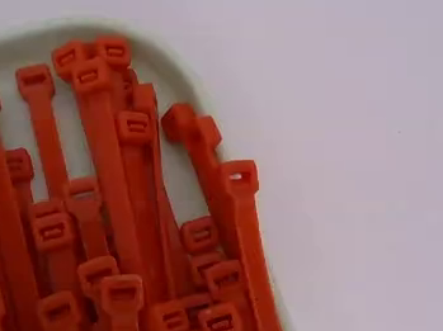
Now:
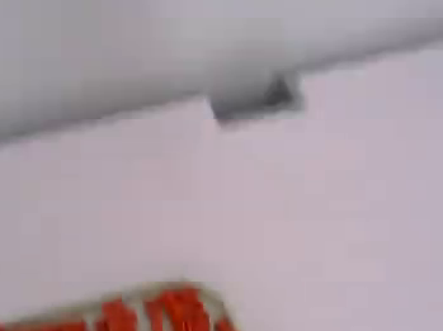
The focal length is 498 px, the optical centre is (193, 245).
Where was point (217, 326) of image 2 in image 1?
[170, 123]
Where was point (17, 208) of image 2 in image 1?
out of view
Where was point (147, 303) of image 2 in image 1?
[23, 74]
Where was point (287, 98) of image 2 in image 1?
out of view
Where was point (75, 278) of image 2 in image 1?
out of view
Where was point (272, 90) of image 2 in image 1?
out of view
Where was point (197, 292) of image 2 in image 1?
[126, 52]
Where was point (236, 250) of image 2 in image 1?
out of view
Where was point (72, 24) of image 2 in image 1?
out of view
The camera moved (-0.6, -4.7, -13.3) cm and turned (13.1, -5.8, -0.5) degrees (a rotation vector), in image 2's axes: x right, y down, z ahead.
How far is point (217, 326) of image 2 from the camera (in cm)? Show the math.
Match in image 1: (170, 123)
Lens distortion: small
With the camera's turn undone = (170, 123) rotated by (-13.1, 5.8, 0.5) degrees = (221, 239)
Disparity in y = 239 − 326 = -87 px
Pixels from centre = 239 − 245 = -6 px
Depth = (focal length × move down − pixels from centre × move ahead) / disparity = (498 × (-4.7) − (-6) × (-13.3)) / (-87) = (-2340.6 − 79.8) / (-87) = -2420.4 / (-87) = 27.8 cm
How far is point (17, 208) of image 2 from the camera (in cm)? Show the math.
Match in image 1: out of view, so can't triangulate
Estimated depth ≈ 31.3 cm
